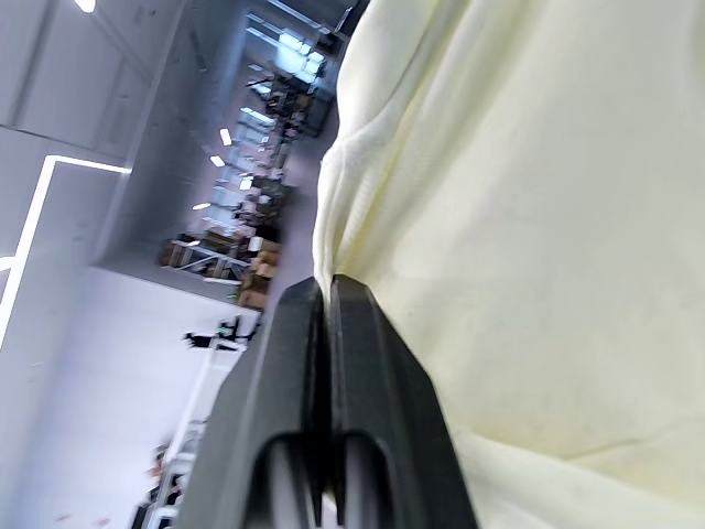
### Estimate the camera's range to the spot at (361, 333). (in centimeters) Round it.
Approx. 6 cm.

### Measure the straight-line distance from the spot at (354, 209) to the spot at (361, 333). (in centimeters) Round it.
Approx. 4 cm.

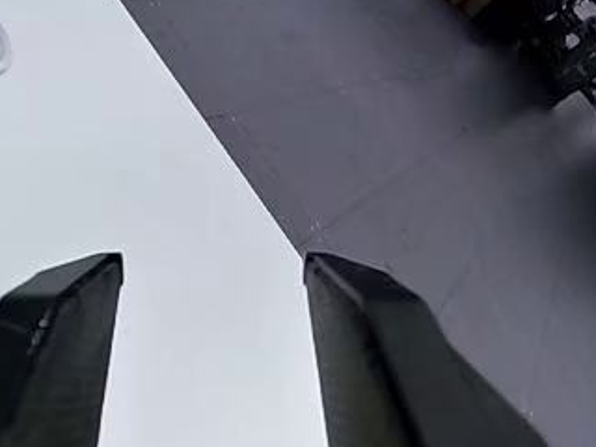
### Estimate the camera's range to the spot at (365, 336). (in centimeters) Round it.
Approx. 7 cm.

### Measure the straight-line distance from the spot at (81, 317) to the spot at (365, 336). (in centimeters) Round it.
Approx. 4 cm.

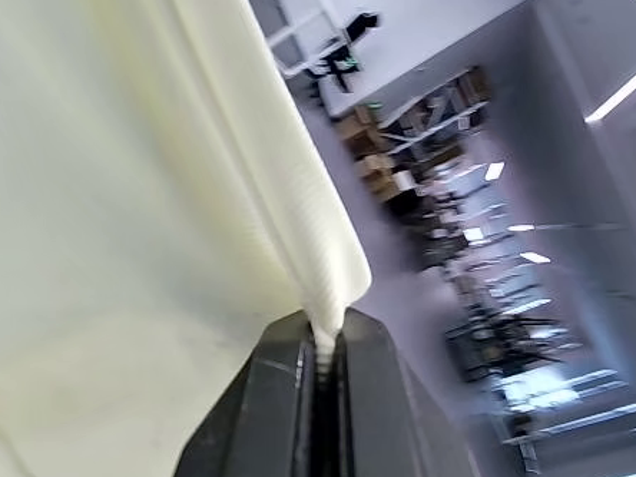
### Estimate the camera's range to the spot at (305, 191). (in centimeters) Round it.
Approx. 8 cm.

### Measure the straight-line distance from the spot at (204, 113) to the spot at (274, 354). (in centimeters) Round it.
Approx. 5 cm.

